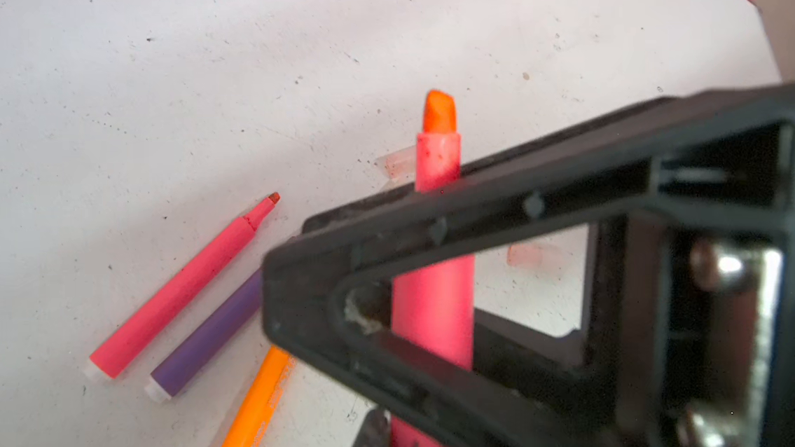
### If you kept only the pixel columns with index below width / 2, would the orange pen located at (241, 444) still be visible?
yes

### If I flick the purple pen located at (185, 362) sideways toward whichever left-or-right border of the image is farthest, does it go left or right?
right

